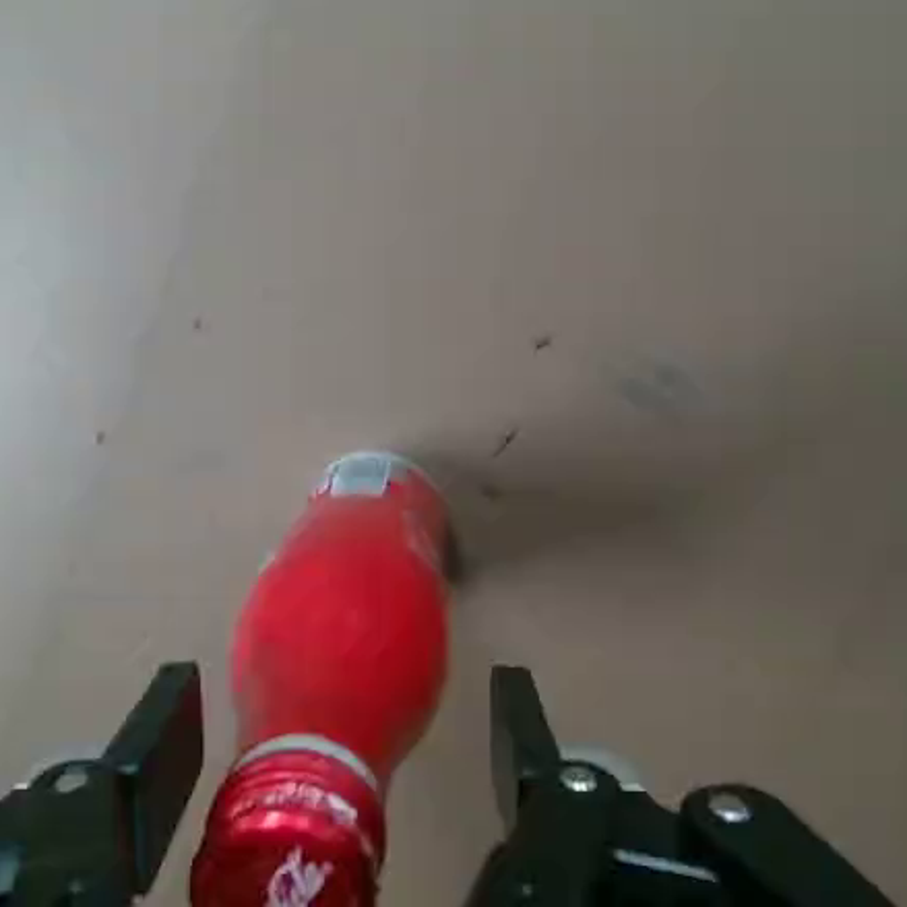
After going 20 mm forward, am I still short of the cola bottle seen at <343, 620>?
no

